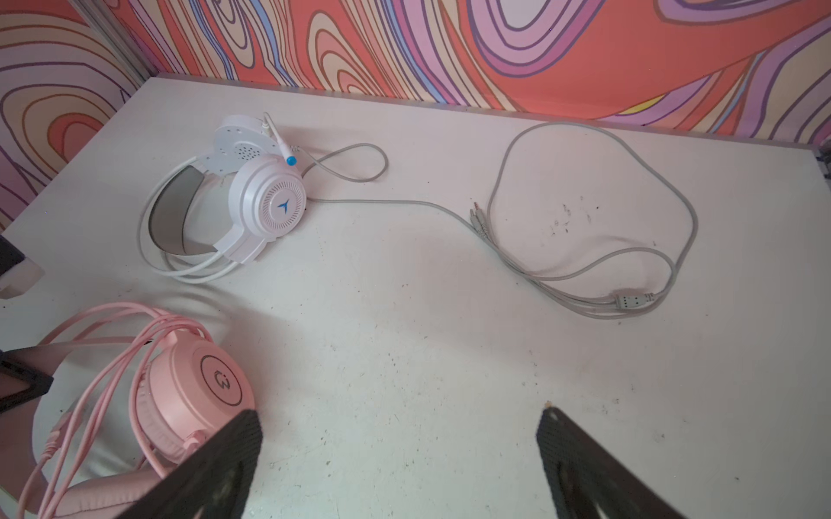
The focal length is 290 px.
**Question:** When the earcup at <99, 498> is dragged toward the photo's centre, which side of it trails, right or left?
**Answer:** Left.

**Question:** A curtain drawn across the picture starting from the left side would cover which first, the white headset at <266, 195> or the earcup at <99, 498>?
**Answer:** The earcup.

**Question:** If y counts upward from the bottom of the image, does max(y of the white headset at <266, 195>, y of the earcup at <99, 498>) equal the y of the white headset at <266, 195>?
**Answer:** Yes.

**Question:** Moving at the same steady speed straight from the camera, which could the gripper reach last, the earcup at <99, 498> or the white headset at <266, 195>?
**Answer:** The white headset.

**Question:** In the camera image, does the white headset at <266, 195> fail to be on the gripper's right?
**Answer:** Yes.

